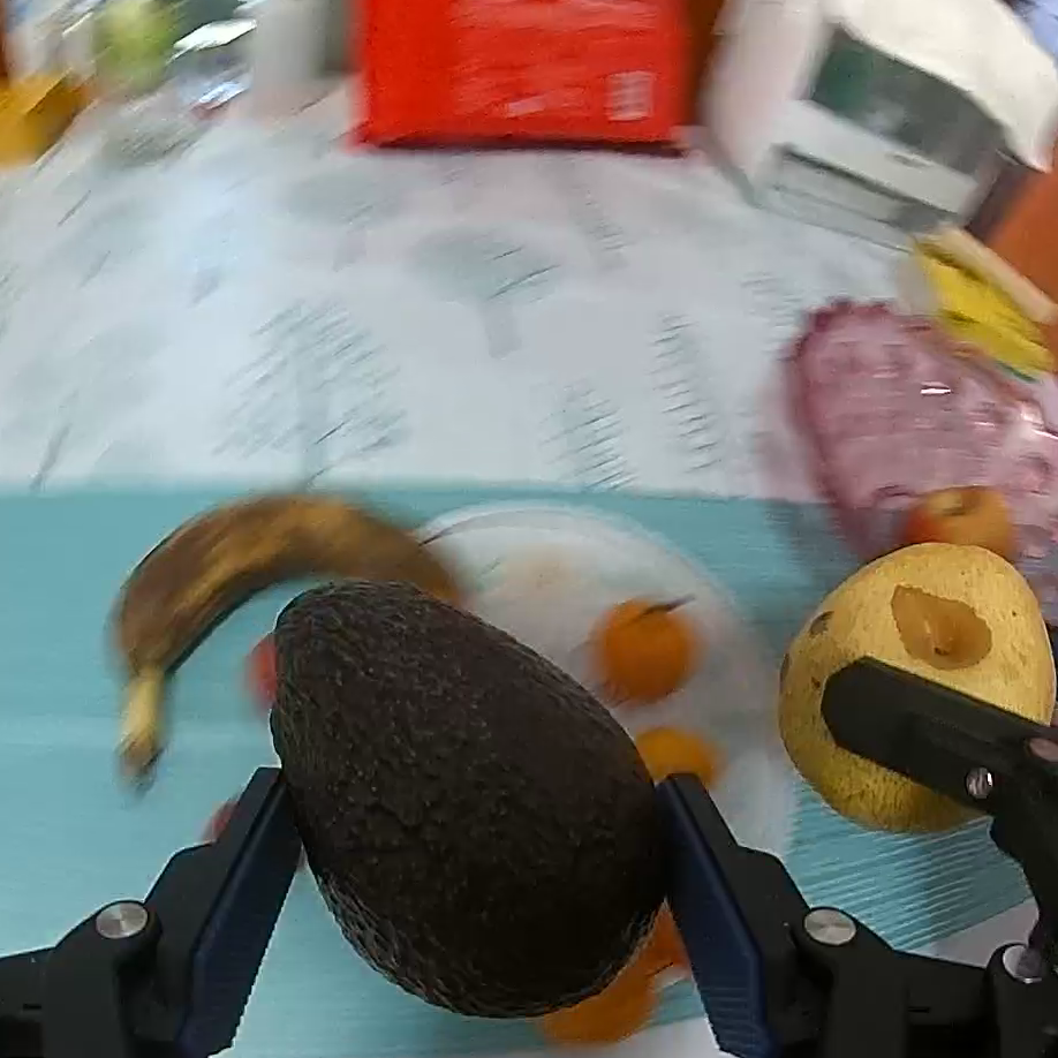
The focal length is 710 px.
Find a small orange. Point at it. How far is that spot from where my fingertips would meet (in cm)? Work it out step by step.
Where the fingertips would meet: pixel (464, 789), depth ≈ 13.1 cm
Small orange: pixel (645, 642), depth ≈ 25.3 cm
Forward = object depth − fingertip depth = 25.3 − 13.1 = 12.2 cm
Right of the fingertips ≈ 6.6 cm
Down from the fingertips ≈ -2.1 cm
Total distance = √(forward² + right² + down²) = √(12.2² + 6.6² + (-2.1)²) = 14.0 cm
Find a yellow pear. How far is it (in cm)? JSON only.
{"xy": [941, 611], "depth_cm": 12.7}
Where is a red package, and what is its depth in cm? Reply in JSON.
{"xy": [473, 50], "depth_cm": 39.5}
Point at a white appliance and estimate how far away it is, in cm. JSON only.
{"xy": [870, 91], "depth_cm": 39.8}
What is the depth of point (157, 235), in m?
0.37
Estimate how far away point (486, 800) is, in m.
0.09
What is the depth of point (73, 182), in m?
0.40
